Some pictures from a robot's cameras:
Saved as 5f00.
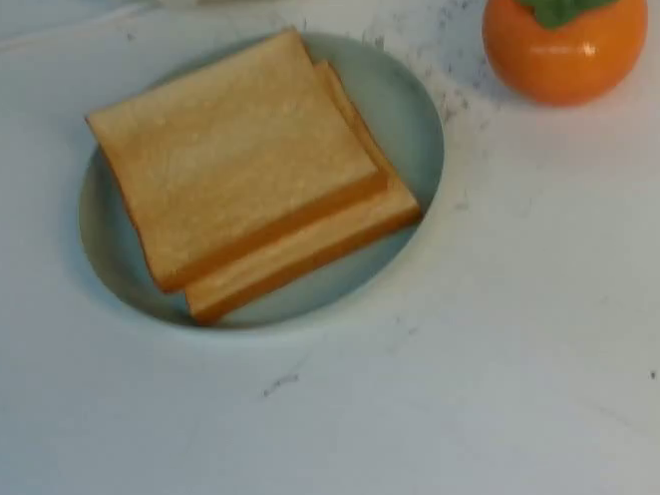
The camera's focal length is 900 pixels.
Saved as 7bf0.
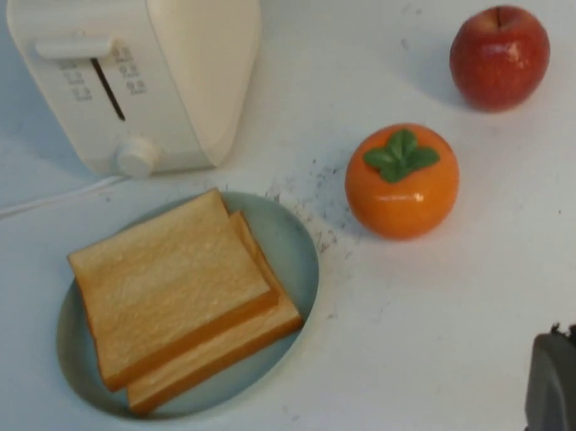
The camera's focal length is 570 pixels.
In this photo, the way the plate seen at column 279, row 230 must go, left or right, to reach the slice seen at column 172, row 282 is left.
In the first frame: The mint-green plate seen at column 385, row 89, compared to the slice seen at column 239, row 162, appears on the right side in the image.
